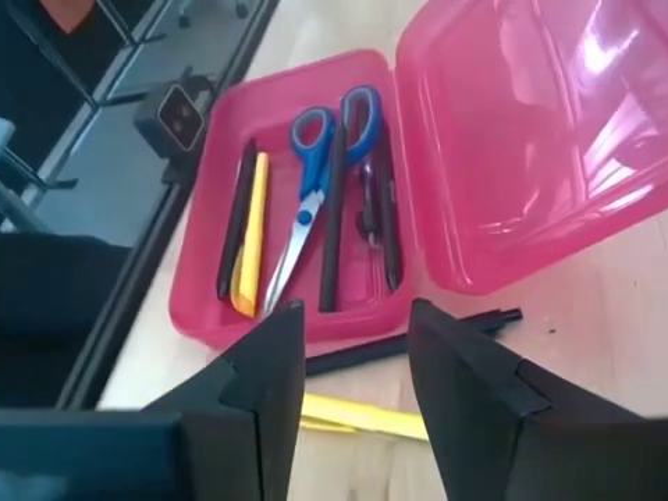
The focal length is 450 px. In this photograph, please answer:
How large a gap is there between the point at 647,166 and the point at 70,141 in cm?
231.5

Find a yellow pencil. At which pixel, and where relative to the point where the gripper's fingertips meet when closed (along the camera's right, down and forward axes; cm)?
(358, 415), offset (0.5, 5.7, 9.9)

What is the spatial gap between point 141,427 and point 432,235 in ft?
0.69

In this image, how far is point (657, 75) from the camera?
174 millimetres

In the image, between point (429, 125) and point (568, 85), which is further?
point (429, 125)

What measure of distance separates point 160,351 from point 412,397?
0.521ft

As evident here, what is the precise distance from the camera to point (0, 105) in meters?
1.78

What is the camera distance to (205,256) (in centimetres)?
28.2

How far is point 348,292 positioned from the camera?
0.848 feet

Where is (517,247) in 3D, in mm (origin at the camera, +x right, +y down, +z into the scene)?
(78, -2, 197)

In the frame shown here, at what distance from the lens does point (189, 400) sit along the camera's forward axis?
0.196 ft

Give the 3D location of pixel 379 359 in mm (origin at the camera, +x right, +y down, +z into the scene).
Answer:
(23, 56, 233)

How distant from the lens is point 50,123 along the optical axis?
1987mm

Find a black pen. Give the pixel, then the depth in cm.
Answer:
[489,322], 22.4 cm

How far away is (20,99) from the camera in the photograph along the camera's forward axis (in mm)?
1856

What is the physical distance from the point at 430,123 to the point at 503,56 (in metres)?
0.05

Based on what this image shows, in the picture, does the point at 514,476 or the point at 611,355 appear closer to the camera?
the point at 514,476

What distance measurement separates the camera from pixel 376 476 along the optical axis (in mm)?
201

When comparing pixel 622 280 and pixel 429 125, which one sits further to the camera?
pixel 429 125
